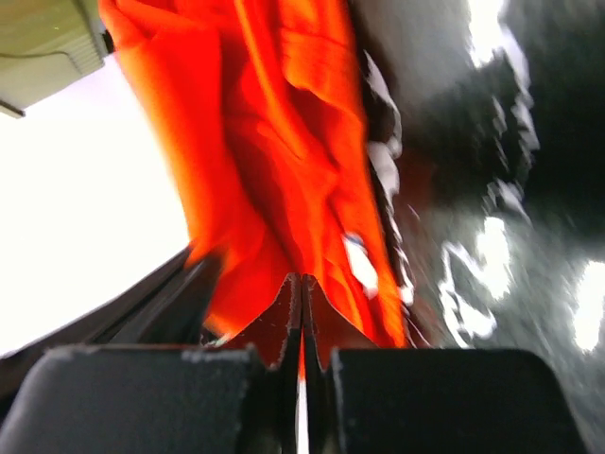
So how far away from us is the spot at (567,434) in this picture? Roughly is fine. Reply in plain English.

The camera depth at the spot at (567,434) is 3 cm.

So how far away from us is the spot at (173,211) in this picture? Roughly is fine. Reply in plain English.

The camera depth at the spot at (173,211) is 84 cm.

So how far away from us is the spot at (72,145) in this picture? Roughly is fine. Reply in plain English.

The camera depth at the spot at (72,145) is 69 cm.

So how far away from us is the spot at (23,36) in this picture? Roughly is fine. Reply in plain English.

The camera depth at the spot at (23,36) is 38 cm.

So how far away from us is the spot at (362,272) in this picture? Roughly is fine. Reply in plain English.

The camera depth at the spot at (362,272) is 17 cm.

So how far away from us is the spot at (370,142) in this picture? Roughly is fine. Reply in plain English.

The camera depth at the spot at (370,142) is 12 cm.

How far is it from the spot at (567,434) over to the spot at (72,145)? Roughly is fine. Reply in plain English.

The real-world distance between the spot at (567,434) and the spot at (72,145) is approximately 82 cm.

